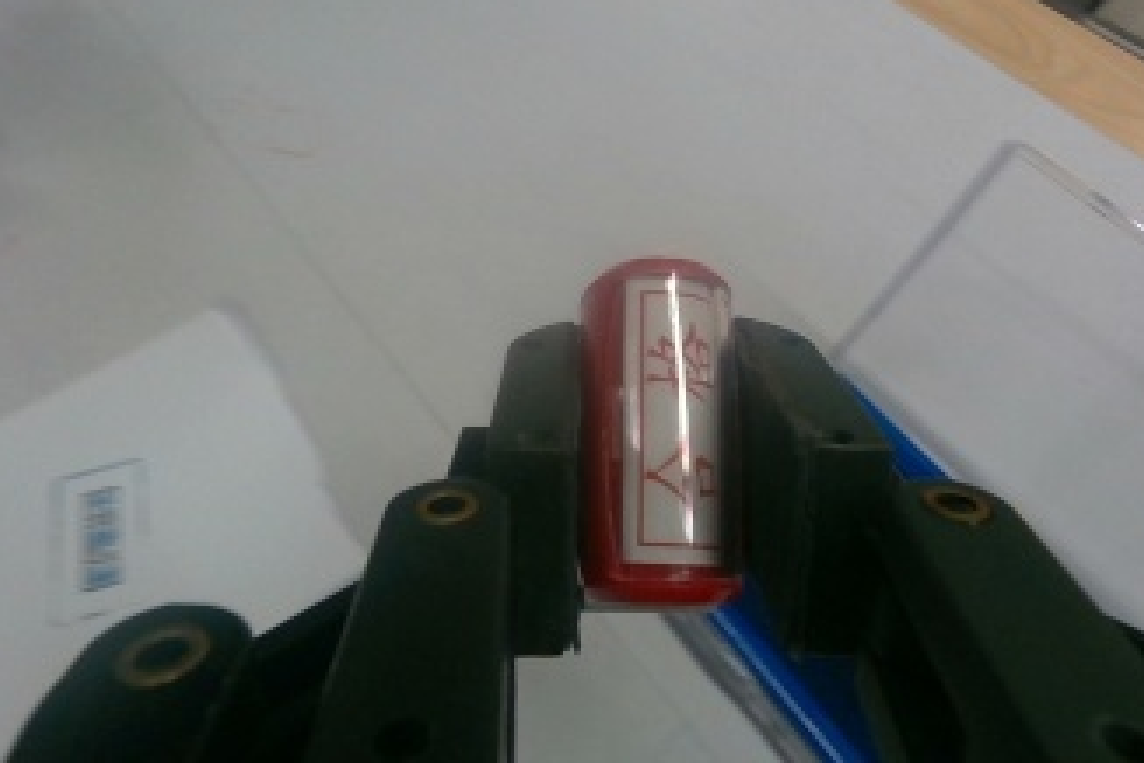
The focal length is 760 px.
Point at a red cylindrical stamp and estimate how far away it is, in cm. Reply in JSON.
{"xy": [655, 302], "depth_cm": 9.6}
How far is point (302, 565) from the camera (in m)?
0.21
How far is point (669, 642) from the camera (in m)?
0.21
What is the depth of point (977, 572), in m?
0.06
